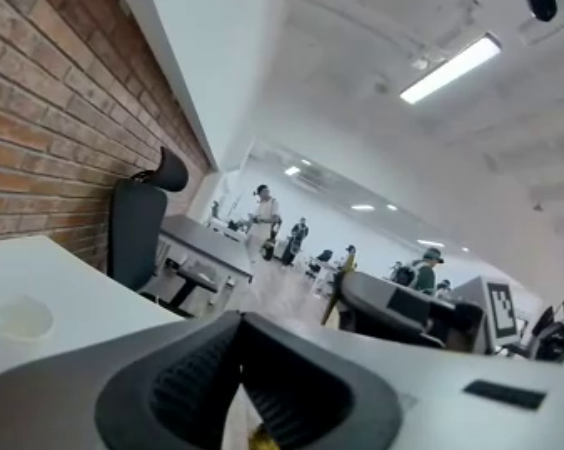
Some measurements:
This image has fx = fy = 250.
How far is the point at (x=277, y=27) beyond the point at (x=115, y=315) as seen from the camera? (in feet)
Close to 5 feet.

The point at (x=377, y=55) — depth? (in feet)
About 7 feet.

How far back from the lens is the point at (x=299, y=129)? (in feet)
Around 11 feet.

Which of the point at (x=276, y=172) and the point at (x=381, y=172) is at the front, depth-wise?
The point at (x=381, y=172) is in front.

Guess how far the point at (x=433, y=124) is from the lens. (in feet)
Somewhere near 11 feet.

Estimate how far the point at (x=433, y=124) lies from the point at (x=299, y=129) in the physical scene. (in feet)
Just about 6 feet.

